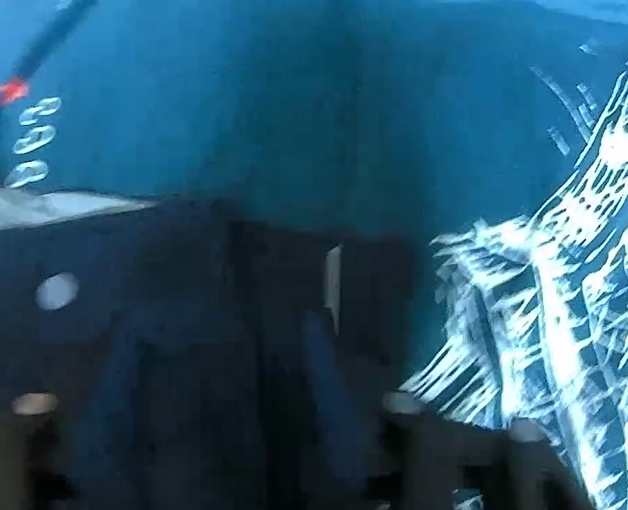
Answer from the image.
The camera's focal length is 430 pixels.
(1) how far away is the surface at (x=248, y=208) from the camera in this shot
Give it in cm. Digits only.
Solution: 17.8
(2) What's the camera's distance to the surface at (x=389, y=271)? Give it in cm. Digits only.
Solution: 15.9
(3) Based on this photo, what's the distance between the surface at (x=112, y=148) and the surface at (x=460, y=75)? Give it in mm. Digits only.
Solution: 196
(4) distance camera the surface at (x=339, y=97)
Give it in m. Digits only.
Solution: 0.209
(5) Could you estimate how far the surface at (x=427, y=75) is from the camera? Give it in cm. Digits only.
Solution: 21.4
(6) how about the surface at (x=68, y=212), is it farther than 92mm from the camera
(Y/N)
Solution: Y.
